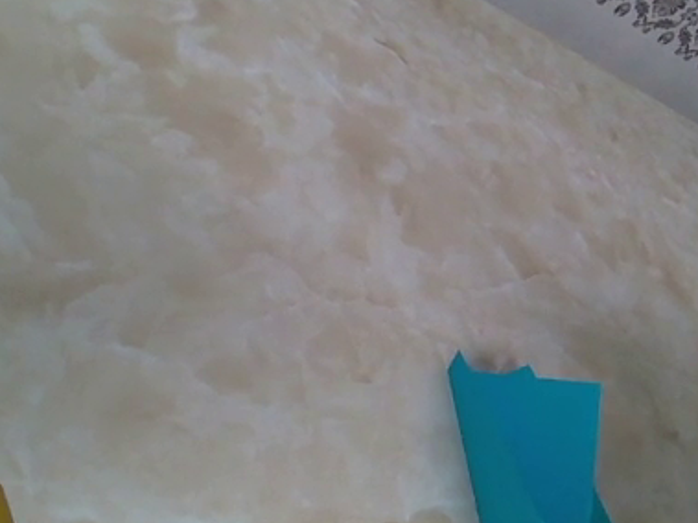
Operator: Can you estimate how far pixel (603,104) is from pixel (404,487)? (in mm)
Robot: approx. 417mm
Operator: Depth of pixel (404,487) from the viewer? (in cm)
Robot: approx. 33.2cm
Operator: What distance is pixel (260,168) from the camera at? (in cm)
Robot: approx. 37.2cm
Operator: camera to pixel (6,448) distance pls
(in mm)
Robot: approx. 252mm
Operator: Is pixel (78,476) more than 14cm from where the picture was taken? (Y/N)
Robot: Y
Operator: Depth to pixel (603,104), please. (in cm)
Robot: approx. 61.4cm
